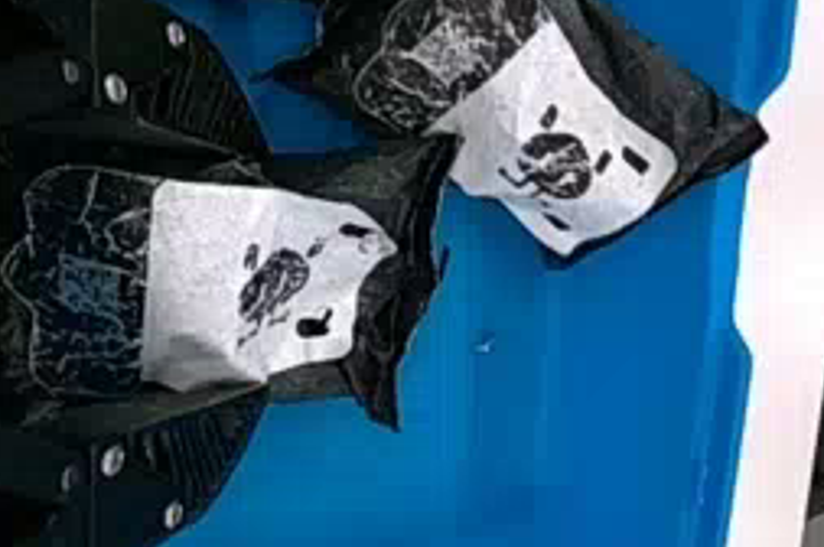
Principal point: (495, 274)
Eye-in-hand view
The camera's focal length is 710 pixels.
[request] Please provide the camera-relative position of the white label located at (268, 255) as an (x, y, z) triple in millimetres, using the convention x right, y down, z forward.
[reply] (-57, -5, 176)
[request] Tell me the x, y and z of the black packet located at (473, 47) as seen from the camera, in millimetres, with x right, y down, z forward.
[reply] (-6, -59, 184)
